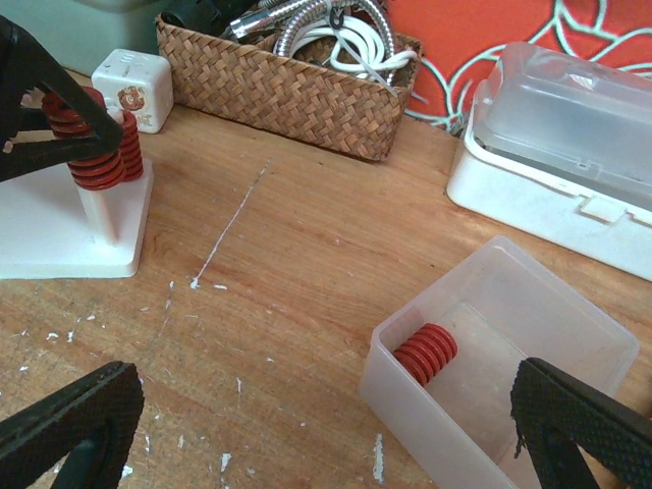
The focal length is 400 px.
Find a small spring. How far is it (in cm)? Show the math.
Pixel: (129, 147)
Edges: (124, 111), (134, 178)
Span in pixels = √((134 − 124)² + (178 − 111)²) = 68 px
Real span ≈ 5.4 cm
Distance = focal length × real span / span in pixels = 400 × 5.4 / 68 = 31.8 cm
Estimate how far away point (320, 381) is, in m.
0.26
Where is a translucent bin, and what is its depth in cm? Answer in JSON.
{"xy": [507, 311], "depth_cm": 29.8}
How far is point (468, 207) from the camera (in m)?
0.41
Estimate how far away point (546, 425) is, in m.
0.08
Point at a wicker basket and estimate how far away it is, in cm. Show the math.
Pixel: (295, 99)
Edges: (161, 54), (402, 113)
Span in pixels = √((402 − 161)² + (113 − 54)²) = 248 px
Real span ≈ 25.0 cm
Distance = focal length × real span / span in pixels = 400 × 25.0 / 248 = 40.3 cm
